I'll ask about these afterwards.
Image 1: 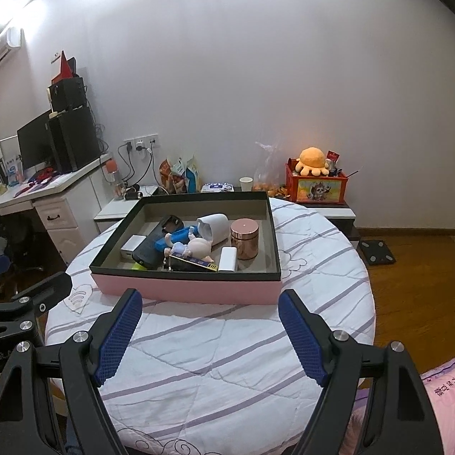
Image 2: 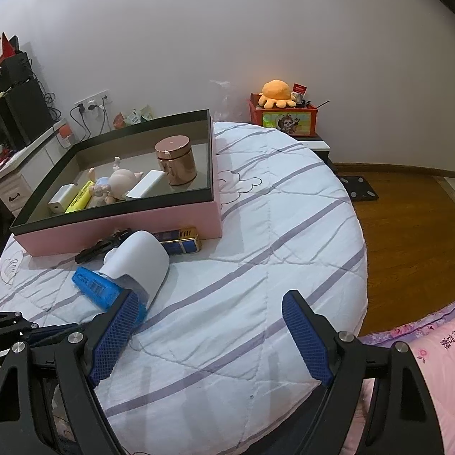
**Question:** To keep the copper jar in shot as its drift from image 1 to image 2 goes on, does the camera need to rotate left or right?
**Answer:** left

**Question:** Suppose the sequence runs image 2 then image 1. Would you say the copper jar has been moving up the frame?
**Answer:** no

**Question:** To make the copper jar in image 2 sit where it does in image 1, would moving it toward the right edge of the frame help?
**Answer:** yes

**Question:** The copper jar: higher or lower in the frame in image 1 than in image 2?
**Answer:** lower

